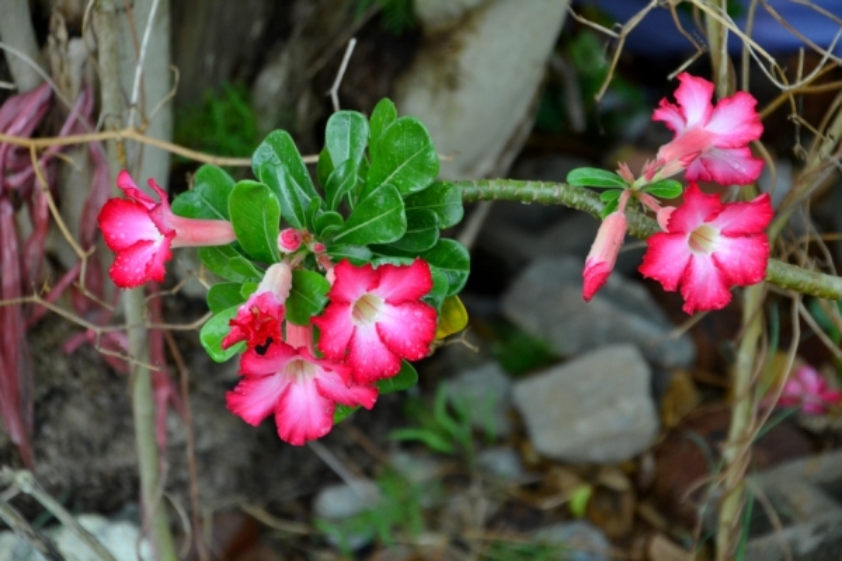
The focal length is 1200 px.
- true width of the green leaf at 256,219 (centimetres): 2.1
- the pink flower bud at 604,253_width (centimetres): 1.1
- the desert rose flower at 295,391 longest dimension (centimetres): 6.4
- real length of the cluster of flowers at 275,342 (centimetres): 14.3
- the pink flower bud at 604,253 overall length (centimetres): 4.0
